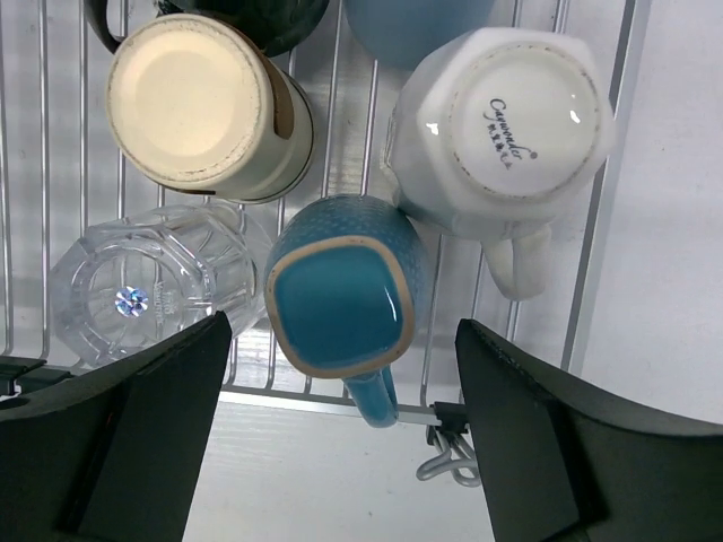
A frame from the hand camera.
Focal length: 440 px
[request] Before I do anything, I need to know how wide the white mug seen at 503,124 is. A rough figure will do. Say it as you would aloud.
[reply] Seven centimetres
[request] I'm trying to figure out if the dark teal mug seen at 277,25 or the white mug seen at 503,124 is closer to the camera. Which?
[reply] The white mug
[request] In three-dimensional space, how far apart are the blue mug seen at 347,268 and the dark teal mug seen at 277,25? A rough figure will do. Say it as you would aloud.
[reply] Thirteen centimetres
